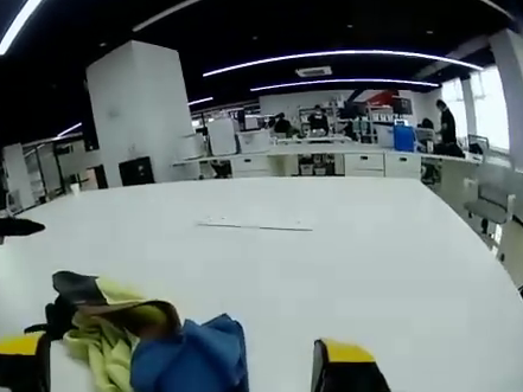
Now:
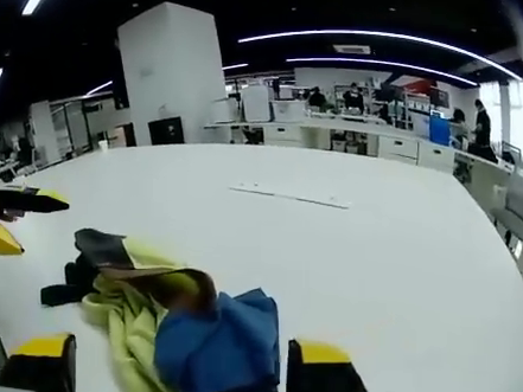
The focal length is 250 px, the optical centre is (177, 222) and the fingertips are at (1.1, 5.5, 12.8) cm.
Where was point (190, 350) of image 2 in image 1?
[160, 370]
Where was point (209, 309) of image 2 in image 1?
[175, 334]
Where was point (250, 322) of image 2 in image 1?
[216, 344]
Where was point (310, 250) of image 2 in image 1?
[276, 274]
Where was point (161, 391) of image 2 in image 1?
out of view
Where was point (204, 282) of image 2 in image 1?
[169, 311]
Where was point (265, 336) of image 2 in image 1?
[229, 355]
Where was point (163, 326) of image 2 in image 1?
[136, 353]
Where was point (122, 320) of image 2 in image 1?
[101, 351]
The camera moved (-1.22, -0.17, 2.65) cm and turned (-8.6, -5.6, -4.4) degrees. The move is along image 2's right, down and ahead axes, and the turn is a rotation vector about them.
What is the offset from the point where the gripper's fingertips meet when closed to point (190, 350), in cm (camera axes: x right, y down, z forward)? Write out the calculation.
Match in image 1: (160, 370)
Lens distortion: too large to triangulate
Depth by eye ≈ 14.8 cm
Right of the camera ≈ 0.8 cm
Down from the camera ≈ 8.4 cm
From the fingertips = (right, down, depth) - fingertips = (0.8, 8.4, 14.8) - (1.1, 5.5, 12.8) = (-0.3, 2.9, 2.0) cm
Between the fingers? no
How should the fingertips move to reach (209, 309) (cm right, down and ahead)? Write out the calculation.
Match in image 1: (175, 334)
Lens distortion: too large to triangulate
Depth by eye ≈ 18.1 cm
Right of the camera ≈ 2.4 cm
Down from the camera ≈ 6.6 cm
From the fingertips = (right, down, depth) - fingertips = (2.4, 6.6, 18.1) - (1.1, 5.5, 12.8) = (1.3, 1.1, 5.3) cm
Between the fingers? no
